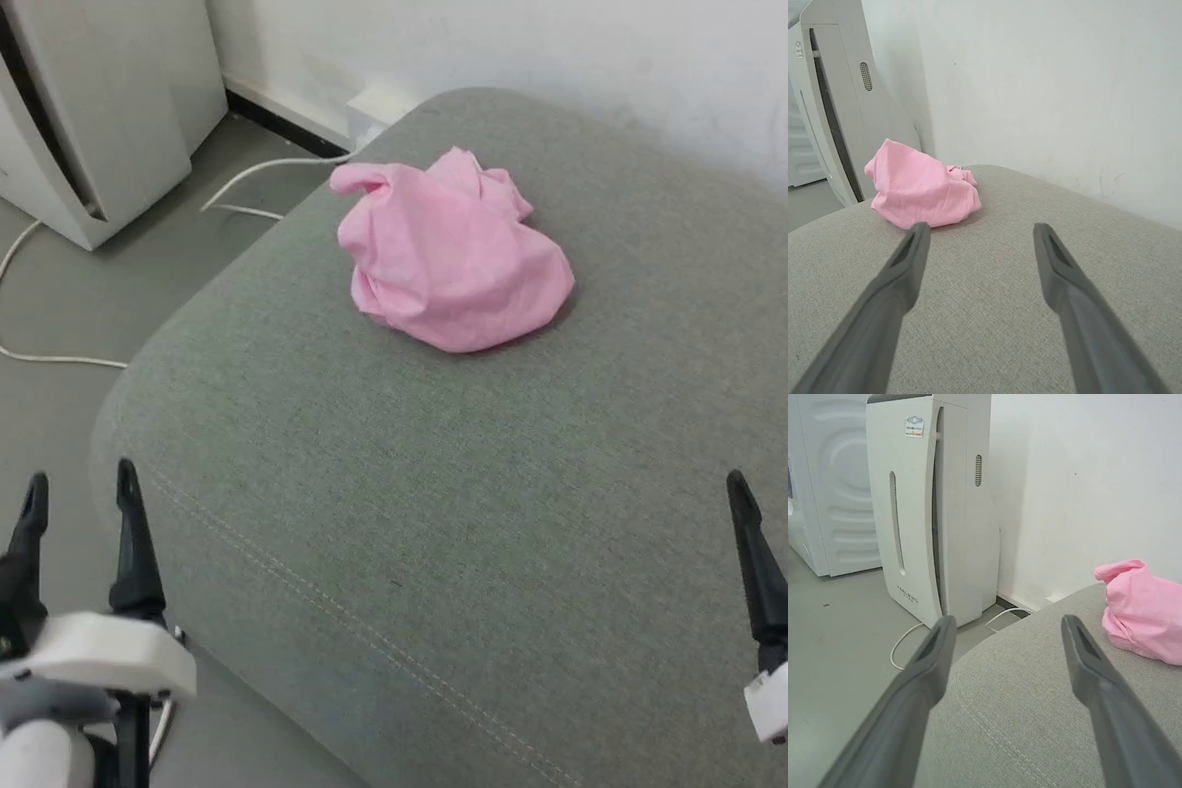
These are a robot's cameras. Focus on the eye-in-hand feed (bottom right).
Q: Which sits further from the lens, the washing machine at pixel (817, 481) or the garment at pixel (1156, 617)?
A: The washing machine is further.
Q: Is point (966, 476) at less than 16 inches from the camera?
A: nope
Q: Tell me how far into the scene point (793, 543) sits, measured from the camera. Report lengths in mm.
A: I'd say 1622 millimeters.
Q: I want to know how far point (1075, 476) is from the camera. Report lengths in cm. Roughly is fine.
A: Around 79 centimeters.
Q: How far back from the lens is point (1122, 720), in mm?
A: Roughly 61 millimeters.
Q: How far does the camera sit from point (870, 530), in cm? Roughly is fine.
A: I'd say 143 centimeters.
